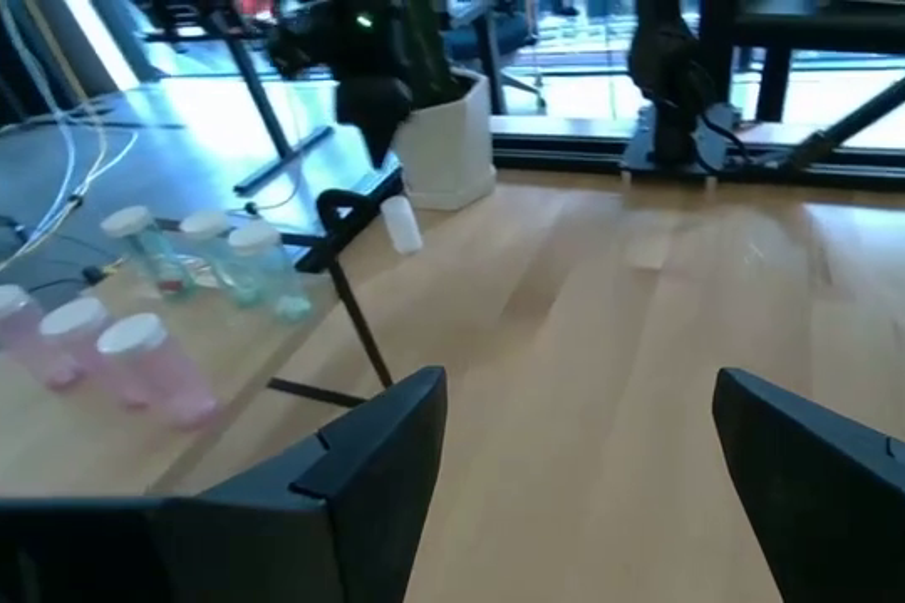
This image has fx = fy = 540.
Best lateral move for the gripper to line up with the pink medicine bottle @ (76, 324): left.
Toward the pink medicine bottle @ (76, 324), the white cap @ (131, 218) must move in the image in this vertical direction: down.
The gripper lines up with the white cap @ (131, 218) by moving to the left.
